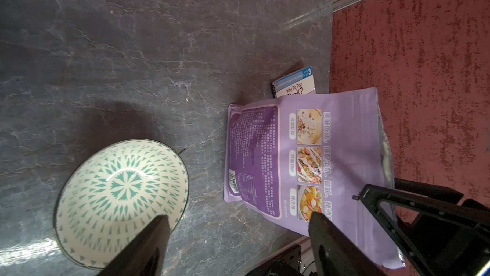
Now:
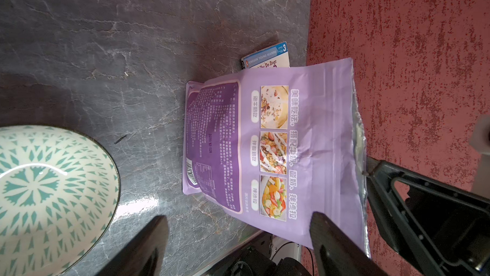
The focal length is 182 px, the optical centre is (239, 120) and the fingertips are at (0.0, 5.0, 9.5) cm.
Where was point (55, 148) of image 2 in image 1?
[143, 157]
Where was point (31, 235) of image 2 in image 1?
[125, 223]
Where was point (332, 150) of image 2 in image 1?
[362, 163]
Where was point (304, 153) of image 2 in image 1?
[337, 166]
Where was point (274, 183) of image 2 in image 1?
[311, 192]
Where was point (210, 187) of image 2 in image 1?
[252, 195]
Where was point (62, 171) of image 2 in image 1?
[144, 175]
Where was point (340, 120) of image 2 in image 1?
[368, 138]
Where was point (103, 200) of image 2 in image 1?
[175, 199]
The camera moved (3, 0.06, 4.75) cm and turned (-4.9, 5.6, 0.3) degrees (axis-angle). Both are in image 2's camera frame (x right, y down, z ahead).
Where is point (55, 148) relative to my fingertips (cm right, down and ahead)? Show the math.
In image 1: (143, 157)
Lens distortion: small
Corrected for the turn = (143, 157) rotated by (4.9, -5.6, -0.3) degrees = (121, 143)
Shift in x = 121 - 55 = 66 px
Pixels from centre = 121 - 239 = -118 px
Depth = (focal length · move right - pixels from centre · move ahead) / shift = (182 · 3 - (-118) · 4.75) / 66 = (546 - (-560.5)) / 66 = 1106.5 / 66 = 16.8 cm
Right of the camera = (x - centre x) · depth / focal length = (55 - 239) · 16.8 / 182 = -17.0 cm
Down from the camera = (y - centre y) · depth / focal length = (148 - 120) · 16.8 / 182 = 2.6 cm
Offset = (right, down, depth) - fingertips = (-17.0, 2.6, 16.8) - (0.0, 5.0, 9.5) = (-17.0, -2.4, 7.3) cm
Is that point where the fingertips would close? no
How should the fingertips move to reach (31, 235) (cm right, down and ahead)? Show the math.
In image 1: (125, 223)
Lens distortion: small
Corrected for the turn = (125, 223) rotated by (4.9, -5.6, -0.3) degrees = (105, 210)
Shift in x = 105 - 31 = 74 px
Pixels from centre = 105 - 239 = -134 px
Depth = (focal length · move right - pixels from centre · move ahead) / shift = (182 · 3 - (-134) · 4.75) / 74 = (546 - (-636.5)) / 74 = 1182.5 / 74 = 16.0 cm
Right of the camera ≈ -18.4 cm
Down from the camera ≈ 9.6 cm
Offset = (right, down, depth) - fingertips = (-18.4, 9.6, 16.0) - (0.0, 5.0, 9.5) = (-18.4, 4.6, 6.5) cm
Is that point where the fingertips would close? no
